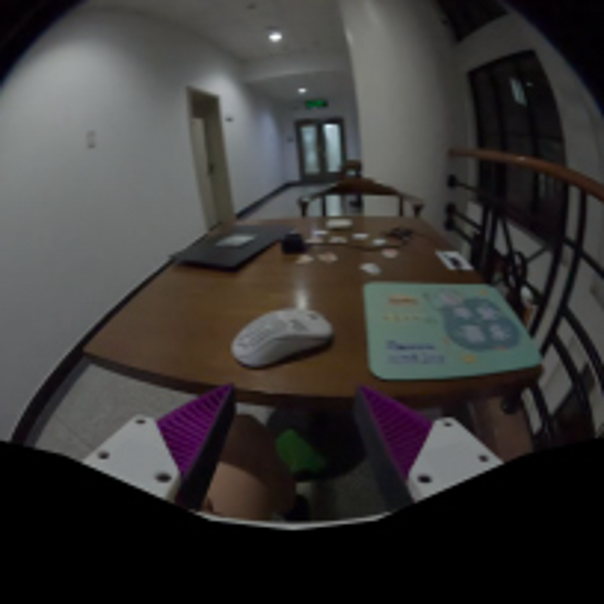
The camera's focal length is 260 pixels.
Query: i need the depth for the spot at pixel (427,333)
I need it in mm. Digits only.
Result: 300
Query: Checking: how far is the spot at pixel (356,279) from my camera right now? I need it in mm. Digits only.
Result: 443
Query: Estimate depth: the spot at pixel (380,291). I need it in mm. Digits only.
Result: 393
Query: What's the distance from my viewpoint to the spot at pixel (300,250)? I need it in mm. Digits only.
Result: 559
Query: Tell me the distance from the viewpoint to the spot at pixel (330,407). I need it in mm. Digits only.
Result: 250
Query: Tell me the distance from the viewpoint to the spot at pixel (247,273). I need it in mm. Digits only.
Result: 489
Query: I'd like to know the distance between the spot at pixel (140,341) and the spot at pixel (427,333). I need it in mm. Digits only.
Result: 398
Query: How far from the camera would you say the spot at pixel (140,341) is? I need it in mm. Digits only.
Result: 326
